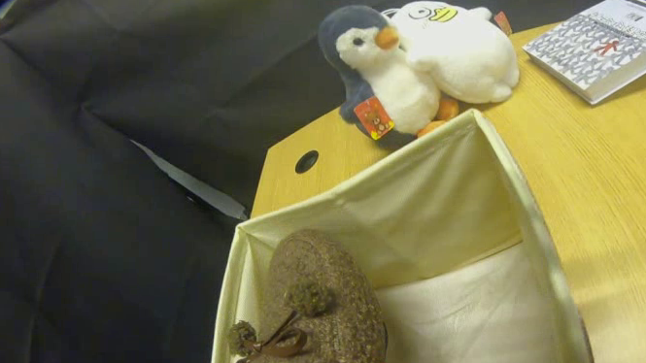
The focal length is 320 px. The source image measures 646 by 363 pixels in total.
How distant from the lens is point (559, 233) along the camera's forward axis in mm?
238

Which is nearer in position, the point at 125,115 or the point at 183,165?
the point at 125,115

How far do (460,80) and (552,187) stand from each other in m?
0.189

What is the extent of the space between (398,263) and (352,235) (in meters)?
0.062

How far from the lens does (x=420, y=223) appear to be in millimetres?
208

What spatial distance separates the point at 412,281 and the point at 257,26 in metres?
0.663

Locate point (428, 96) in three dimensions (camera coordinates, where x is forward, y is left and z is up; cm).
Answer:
(37.9, -12.8, 12.9)

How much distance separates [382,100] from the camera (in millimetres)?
379

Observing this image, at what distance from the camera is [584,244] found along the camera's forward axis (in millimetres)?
215

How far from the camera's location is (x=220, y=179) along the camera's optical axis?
0.949 m

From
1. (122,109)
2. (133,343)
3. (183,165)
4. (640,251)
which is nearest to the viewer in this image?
(640,251)

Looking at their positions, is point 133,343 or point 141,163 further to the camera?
point 141,163

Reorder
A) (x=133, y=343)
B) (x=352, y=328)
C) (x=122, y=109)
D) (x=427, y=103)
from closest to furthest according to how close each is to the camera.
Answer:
(x=352, y=328)
(x=427, y=103)
(x=133, y=343)
(x=122, y=109)

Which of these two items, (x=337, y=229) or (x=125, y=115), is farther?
(x=125, y=115)

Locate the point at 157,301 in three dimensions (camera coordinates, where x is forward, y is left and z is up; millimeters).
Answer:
(662, 422, -309)

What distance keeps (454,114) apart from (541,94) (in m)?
0.131

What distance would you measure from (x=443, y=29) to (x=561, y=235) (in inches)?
12.13

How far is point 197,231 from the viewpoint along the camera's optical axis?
0.837 meters

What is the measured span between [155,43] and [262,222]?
71.4 cm

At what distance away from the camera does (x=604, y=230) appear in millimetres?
206

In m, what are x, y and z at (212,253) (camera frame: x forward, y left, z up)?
(0.834, 0.314, -0.216)

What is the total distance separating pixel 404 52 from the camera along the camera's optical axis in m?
0.354

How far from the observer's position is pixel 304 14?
60.4 cm
